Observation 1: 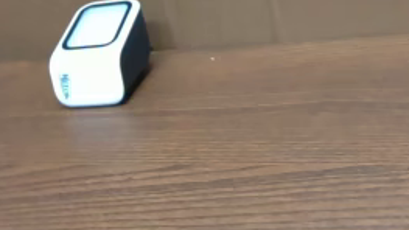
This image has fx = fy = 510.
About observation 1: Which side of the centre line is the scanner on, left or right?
left
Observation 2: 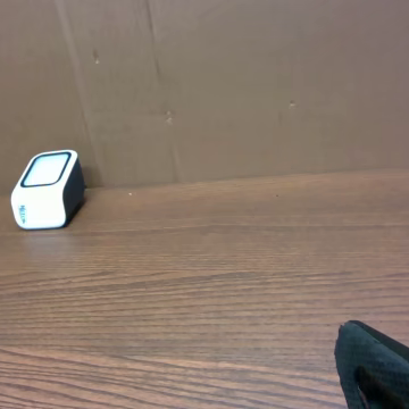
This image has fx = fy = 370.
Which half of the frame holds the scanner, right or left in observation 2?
left
